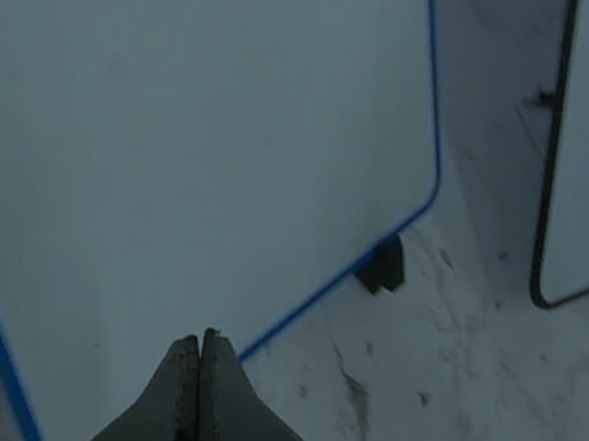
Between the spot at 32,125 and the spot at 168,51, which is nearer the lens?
spot at 32,125
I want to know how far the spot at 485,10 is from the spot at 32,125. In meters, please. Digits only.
0.505
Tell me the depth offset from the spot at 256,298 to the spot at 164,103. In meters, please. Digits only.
-0.054
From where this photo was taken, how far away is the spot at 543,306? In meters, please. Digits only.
0.467
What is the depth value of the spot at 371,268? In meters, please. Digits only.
0.414
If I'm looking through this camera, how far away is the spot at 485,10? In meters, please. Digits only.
0.651
